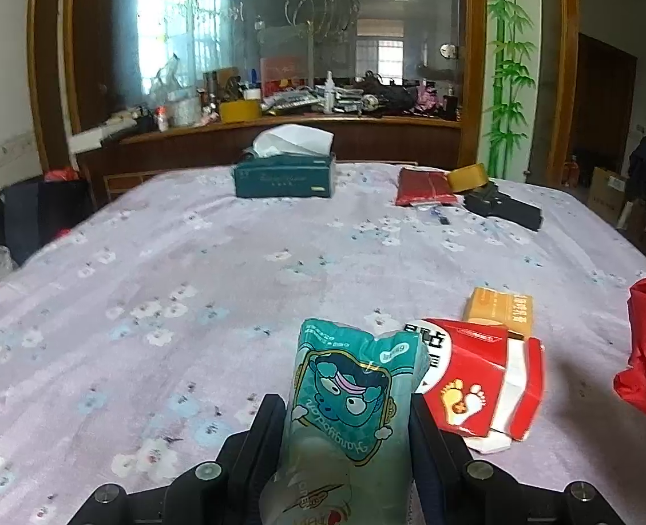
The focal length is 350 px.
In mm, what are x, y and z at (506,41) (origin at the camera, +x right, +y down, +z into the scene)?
(492, -647, 750)

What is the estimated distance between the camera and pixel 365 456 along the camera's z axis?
0.092m

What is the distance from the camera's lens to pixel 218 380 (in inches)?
8.26

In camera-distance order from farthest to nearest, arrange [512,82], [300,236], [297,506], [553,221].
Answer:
[512,82] → [553,221] → [300,236] → [297,506]

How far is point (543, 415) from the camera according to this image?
0.548ft

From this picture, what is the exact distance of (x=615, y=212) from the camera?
2.408 meters

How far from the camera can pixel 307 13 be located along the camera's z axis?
0.827 metres

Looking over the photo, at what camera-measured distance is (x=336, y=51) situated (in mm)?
864

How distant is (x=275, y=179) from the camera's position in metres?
0.503

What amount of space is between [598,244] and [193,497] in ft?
1.743

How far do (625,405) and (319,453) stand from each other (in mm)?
224

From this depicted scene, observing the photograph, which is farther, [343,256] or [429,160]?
[429,160]

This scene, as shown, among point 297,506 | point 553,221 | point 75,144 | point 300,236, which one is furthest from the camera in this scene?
point 75,144

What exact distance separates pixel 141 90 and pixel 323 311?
48.30 inches

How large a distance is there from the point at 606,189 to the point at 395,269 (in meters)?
3.492

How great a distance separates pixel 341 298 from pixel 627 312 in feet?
0.941

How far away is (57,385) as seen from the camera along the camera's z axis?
20.1cm

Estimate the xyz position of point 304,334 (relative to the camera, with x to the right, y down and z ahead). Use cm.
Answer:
(-0.7, 2.7, 13.2)

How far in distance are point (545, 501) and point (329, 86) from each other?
35.18 inches

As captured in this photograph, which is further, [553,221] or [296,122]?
[296,122]

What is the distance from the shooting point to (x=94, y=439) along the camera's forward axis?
163mm

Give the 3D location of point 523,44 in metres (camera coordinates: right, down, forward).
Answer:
(0.543, -0.645, 0.739)

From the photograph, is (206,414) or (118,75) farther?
(118,75)
